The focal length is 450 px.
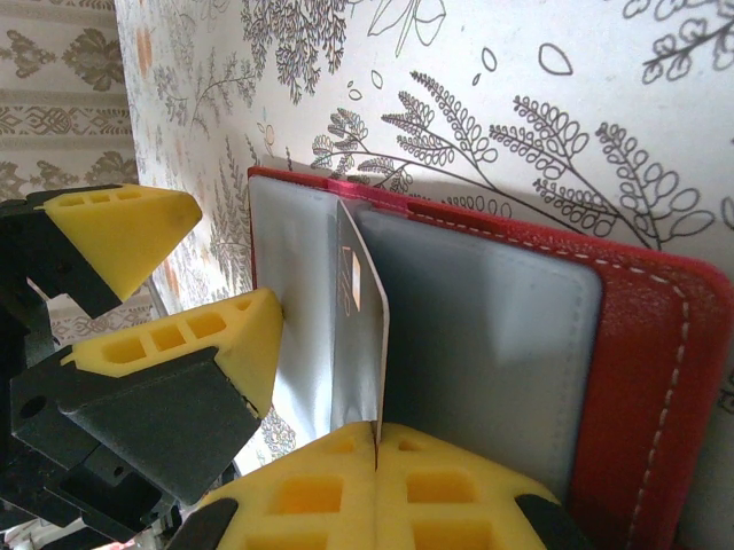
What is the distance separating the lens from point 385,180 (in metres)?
0.108

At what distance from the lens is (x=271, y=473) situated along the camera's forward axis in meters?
0.070

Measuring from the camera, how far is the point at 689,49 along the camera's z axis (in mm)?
52

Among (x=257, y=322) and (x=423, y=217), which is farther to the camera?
(x=257, y=322)

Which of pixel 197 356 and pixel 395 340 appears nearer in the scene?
pixel 395 340

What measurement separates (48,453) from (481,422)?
104 mm

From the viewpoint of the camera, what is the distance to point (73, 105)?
1.754 ft

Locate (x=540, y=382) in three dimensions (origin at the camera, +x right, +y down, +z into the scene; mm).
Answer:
(26, 16, 68)

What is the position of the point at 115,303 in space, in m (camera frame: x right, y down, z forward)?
(-0.129, 0.014, 0.225)

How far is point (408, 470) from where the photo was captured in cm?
7.0

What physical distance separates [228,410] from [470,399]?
0.261 ft

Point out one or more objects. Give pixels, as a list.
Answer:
- thin credit card (365, 332)

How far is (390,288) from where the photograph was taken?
3.87 inches

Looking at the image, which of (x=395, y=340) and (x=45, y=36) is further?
(x=45, y=36)

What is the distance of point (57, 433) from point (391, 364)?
0.274 feet

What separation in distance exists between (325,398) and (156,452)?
0.050 meters

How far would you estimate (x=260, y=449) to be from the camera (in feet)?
0.837

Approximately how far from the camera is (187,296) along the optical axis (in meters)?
0.383
